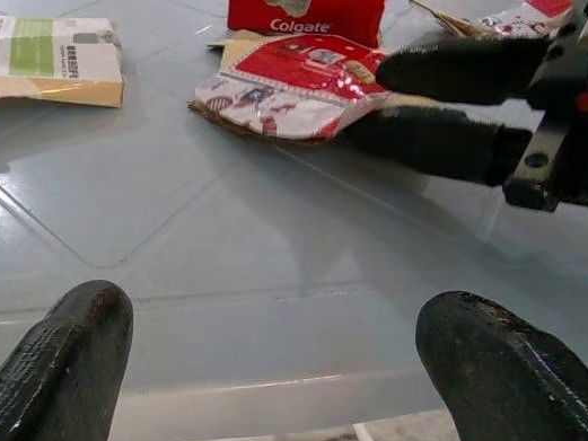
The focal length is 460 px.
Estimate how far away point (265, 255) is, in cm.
17.4
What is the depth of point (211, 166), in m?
0.214
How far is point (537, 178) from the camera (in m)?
0.138
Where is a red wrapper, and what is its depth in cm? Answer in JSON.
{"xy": [354, 19], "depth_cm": 30.5}
